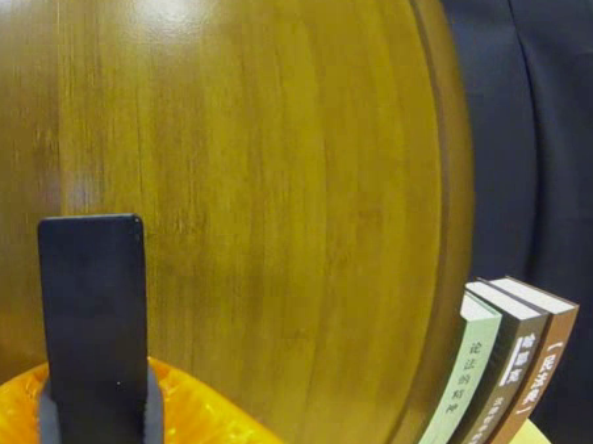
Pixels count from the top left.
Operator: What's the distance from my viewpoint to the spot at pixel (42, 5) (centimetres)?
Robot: ~12 cm
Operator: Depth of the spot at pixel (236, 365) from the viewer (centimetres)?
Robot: ~20 cm
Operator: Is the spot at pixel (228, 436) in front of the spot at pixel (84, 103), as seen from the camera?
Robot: Yes
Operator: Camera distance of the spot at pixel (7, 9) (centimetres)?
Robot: ~12 cm
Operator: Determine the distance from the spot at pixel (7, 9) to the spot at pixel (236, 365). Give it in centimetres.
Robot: ~21 cm
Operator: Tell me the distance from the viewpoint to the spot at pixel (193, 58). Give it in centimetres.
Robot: ~17 cm
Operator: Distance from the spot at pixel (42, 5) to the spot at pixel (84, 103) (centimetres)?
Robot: ~5 cm
